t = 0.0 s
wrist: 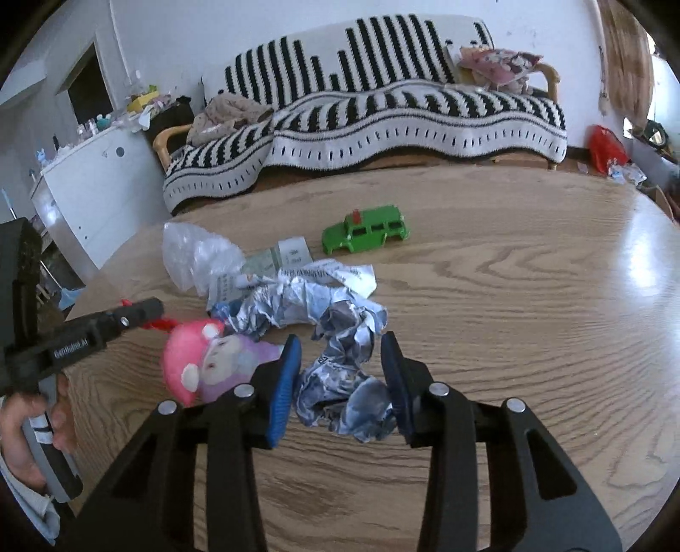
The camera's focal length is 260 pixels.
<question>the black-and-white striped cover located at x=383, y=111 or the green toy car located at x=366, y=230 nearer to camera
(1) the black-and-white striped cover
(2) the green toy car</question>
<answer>2</answer>
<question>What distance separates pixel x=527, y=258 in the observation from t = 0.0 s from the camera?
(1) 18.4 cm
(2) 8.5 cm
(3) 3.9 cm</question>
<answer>1</answer>
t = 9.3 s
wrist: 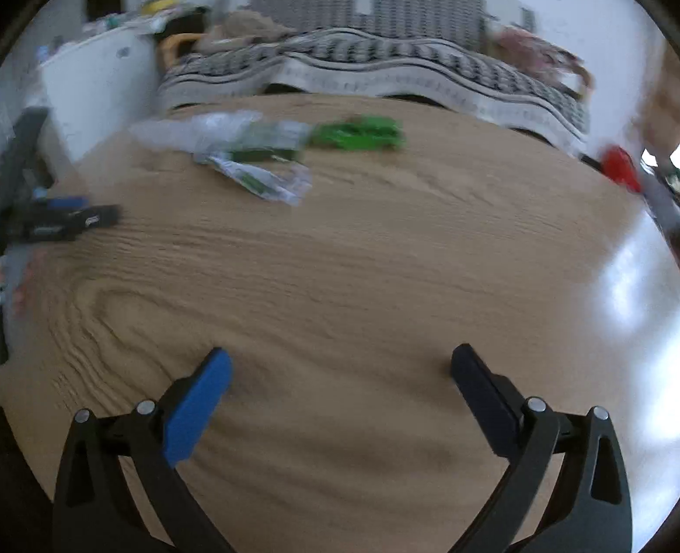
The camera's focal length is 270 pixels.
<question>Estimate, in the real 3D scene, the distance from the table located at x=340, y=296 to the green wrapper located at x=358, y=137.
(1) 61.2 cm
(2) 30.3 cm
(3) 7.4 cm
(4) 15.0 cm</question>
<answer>4</answer>
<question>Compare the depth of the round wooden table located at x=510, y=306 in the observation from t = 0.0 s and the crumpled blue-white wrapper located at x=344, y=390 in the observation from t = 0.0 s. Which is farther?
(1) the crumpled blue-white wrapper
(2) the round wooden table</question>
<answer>2</answer>
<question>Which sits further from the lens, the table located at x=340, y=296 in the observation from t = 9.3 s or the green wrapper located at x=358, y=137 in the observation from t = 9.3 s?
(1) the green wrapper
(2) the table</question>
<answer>1</answer>
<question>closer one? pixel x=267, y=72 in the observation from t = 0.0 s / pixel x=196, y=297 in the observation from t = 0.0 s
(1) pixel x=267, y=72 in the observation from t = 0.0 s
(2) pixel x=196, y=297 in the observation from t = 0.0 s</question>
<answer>2</answer>
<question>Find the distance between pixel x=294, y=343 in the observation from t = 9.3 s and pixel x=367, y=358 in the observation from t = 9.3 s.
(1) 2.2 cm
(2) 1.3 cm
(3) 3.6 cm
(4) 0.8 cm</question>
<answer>3</answer>
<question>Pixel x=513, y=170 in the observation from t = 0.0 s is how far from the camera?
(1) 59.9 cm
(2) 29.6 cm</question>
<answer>2</answer>
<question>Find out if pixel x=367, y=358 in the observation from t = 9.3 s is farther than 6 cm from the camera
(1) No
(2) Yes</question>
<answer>2</answer>
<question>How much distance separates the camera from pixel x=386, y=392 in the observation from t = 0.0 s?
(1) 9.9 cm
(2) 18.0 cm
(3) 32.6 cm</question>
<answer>1</answer>
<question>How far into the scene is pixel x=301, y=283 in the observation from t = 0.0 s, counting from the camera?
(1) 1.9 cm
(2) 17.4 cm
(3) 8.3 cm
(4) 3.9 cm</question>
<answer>2</answer>
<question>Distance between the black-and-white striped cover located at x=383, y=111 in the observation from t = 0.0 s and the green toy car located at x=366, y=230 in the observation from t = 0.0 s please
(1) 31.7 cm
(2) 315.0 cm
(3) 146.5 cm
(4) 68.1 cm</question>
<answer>4</answer>
